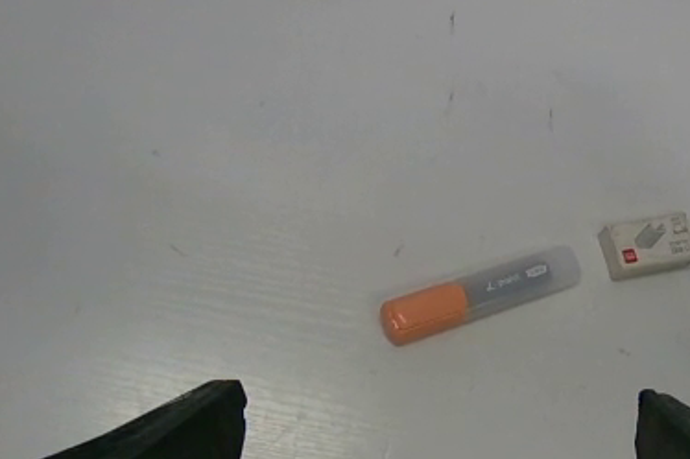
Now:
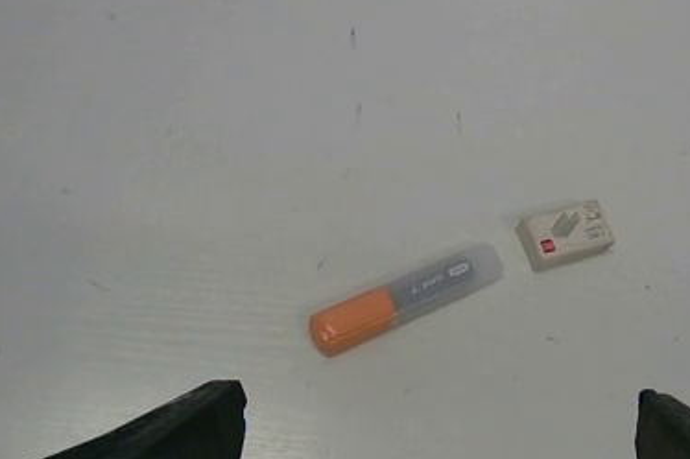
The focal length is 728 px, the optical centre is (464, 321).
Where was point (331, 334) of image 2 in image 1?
[401, 323]
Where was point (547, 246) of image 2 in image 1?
[628, 255]
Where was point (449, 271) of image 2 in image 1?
[526, 272]
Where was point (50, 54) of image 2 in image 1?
[154, 16]
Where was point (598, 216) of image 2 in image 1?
[685, 230]
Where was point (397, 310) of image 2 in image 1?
[470, 306]
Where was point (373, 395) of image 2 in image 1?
[437, 389]
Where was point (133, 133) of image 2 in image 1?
[226, 102]
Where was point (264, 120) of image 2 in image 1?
[356, 100]
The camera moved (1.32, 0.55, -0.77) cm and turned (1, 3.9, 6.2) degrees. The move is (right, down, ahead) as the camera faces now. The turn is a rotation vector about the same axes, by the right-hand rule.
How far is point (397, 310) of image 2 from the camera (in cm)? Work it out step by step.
In image 1: (470, 306)
Lens distortion: small
Corrected for the turn = (470, 306) rotated by (-1, -3.9, -6.2) degrees = (420, 321)
Shift in x = 420 - 397 = 23 px
Pixels from centre = 420 - 464 = -44 px
Depth = (focal length × move right - pixels from centre × move ahead) / shift = (728 × 1.32 - (-44) × (-0.77)) / 23 = (960.96 - 33.88) / 23 = 927.08 / 23 = 40.3 cm
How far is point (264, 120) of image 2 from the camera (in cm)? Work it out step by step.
In image 1: (356, 100)
Lens distortion: small
Corrected for the turn = (356, 100) rotated by (-1, -3.9, -6.2) degrees = (283, 127)
Shift in x = 283 - 264 = 19 px
Pixels from centre = 283 - 464 = -181 px
Depth = (focal length × move right - pixels from centre × move ahead) / shift = (728 × 1.32 - (-181) × (-0.77)) / 19 = (960.96 - 139.37) / 19 = 821.59 / 19 = 43.2 cm
